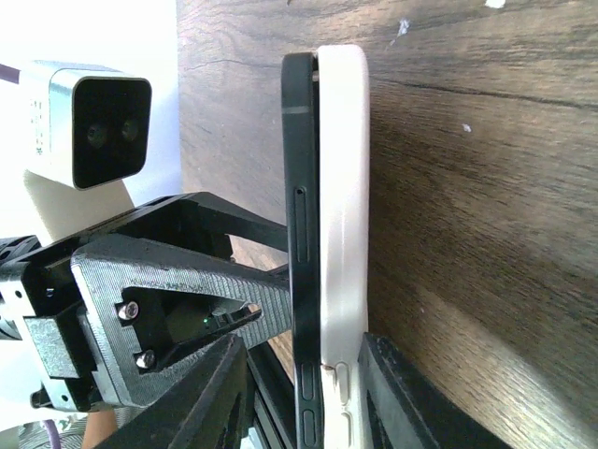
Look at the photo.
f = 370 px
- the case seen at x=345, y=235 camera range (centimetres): 8.5
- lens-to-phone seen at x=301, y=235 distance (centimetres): 8.9
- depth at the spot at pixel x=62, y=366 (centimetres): 13.4
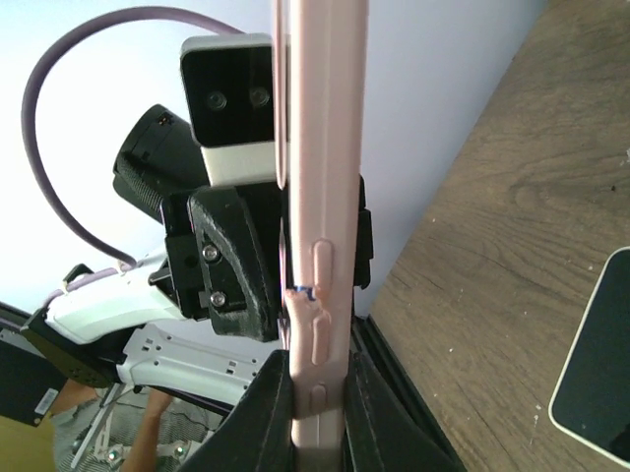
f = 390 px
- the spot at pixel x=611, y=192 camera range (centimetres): 35.2
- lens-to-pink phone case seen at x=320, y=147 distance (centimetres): 6.5
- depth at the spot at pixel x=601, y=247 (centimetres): 33.4
